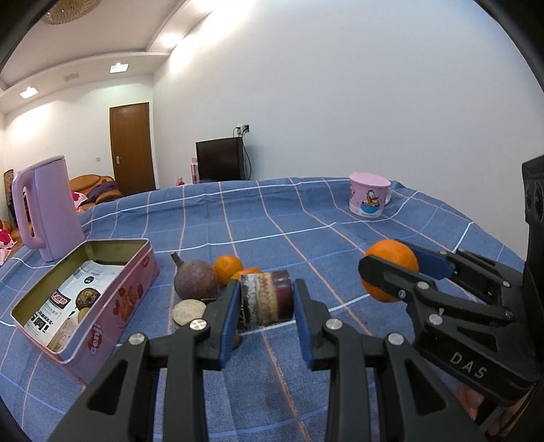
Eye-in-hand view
(1) Now find how far the blue checked cloth at 340,245 is from the open pink tin at 112,306. Give it in millimeters.
Solution: 314
(2) So how far away from us is the open pink tin at 112,306 in this picture (millimeters)?
Solution: 153
(3) depth from camera for the pink cartoon mug at 369,199
Give it in millimeters.
Solution: 417
(4) Farther one, the blue checked cloth at 340,245 or the whole purple fruit at 196,284?
Solution: blue checked cloth
(5) Please tell me whether the orange at 391,258 or the beige slice at 189,311 is farther from the camera.
Solution: beige slice
(6) checking depth order, the surface at 376,343 or the surface at 368,228 nearer the camera?
Solution: surface at 376,343
(7) how far apart the whole purple fruit at 196,284 and the orange at 391,258
Give it in millimeters.
Solution: 170
